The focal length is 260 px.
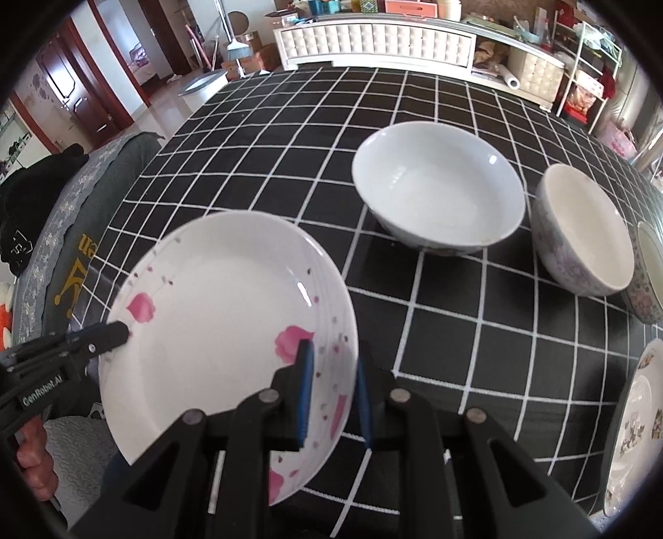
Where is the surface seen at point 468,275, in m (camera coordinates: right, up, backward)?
(0.097, 0.004, -0.162)

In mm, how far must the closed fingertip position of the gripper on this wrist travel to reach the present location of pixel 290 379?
45

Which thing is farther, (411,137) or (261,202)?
(261,202)

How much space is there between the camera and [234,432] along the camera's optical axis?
58 mm

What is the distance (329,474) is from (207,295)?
5.37 inches

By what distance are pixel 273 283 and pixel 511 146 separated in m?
0.296

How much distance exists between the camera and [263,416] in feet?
0.218

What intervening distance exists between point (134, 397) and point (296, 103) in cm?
36.8

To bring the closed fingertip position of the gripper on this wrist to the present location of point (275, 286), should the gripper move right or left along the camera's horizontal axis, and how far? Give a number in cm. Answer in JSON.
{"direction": "left", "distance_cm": 3.3}

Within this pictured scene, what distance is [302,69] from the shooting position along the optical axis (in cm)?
34.1

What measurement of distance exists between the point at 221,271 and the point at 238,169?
5.73 inches

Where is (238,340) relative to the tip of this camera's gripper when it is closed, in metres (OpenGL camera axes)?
(-0.056, 0.002, -0.009)

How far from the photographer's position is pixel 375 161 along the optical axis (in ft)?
0.511

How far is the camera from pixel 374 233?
0.606 ft

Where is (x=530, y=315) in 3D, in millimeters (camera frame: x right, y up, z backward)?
(145, -25, -142)

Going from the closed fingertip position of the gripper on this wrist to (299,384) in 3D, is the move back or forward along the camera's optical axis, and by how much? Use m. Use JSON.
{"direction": "back", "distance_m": 0.047}

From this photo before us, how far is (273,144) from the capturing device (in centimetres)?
24.6

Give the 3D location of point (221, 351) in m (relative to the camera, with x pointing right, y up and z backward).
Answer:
(-0.066, -0.042, -0.138)

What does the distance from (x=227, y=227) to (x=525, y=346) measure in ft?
0.703

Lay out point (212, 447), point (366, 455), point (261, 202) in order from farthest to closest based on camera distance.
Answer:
point (261, 202) → point (366, 455) → point (212, 447)

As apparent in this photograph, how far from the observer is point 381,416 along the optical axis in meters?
0.070

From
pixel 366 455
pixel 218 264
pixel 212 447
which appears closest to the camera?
pixel 212 447

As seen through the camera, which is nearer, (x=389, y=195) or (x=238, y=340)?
(x=238, y=340)

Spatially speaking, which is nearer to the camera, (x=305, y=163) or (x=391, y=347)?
(x=391, y=347)

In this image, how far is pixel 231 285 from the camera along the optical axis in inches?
5.74

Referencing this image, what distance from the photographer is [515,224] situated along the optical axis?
11.3 cm

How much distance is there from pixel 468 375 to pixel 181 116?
2.030 metres
